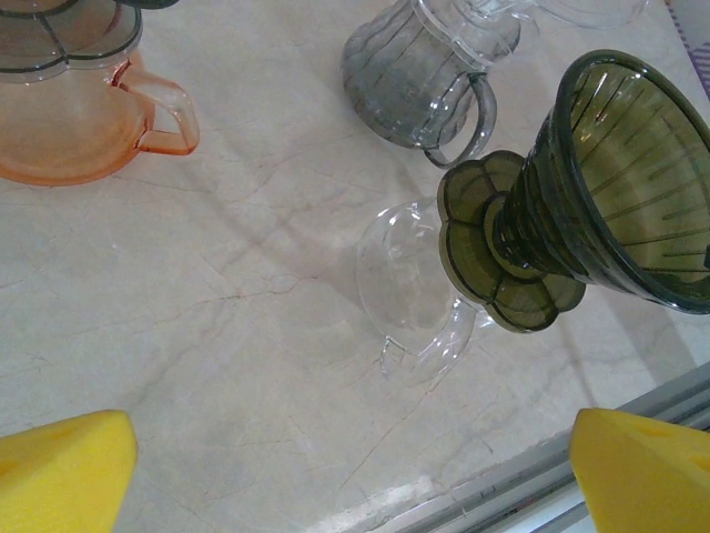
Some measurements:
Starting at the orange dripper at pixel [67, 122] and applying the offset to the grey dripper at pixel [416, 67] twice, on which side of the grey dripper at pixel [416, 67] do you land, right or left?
right
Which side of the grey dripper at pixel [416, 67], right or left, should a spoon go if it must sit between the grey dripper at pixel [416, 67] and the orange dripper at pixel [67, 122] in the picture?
left
